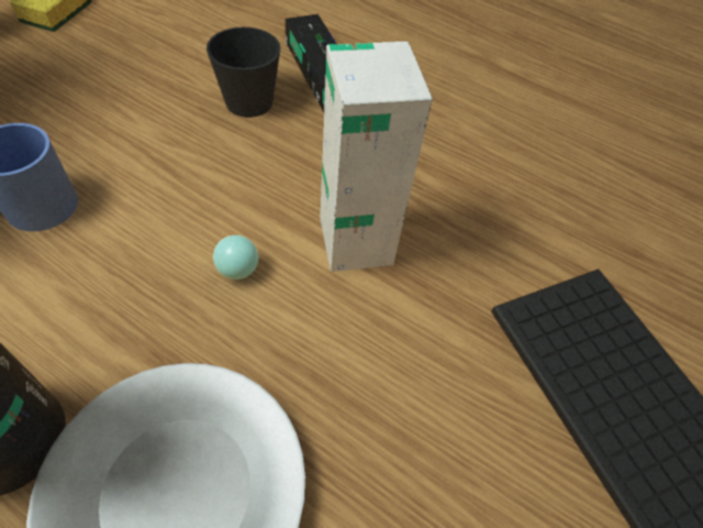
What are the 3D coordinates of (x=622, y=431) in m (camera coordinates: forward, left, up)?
(0.450, -0.228, -0.141)

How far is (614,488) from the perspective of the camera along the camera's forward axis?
42.6cm

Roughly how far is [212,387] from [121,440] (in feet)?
0.26

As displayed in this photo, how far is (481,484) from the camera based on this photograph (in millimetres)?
433

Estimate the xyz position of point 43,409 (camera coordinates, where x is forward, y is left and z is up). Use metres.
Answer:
(0.397, 0.229, -0.108)

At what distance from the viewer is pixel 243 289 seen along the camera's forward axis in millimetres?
523

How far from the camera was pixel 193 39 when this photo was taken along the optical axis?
2.483 feet

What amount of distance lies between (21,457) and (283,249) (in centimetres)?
28.4

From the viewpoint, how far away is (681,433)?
453 millimetres

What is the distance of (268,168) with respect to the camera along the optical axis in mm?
620

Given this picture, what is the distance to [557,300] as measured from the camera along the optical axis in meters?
0.52

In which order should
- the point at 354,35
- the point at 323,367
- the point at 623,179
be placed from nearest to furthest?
the point at 323,367
the point at 623,179
the point at 354,35

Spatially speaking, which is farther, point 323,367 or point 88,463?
point 323,367

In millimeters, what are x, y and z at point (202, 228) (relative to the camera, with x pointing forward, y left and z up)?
(563, 157, 38)

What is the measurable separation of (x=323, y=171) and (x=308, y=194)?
3.60 inches

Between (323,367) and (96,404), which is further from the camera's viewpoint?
(323,367)

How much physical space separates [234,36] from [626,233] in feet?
1.69

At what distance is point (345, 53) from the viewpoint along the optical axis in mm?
408

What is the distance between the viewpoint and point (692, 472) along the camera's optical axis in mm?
434

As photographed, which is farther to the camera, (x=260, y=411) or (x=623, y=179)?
(x=623, y=179)

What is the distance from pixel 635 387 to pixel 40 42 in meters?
0.83

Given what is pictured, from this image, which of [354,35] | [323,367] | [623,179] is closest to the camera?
[323,367]

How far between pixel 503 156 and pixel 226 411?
445mm
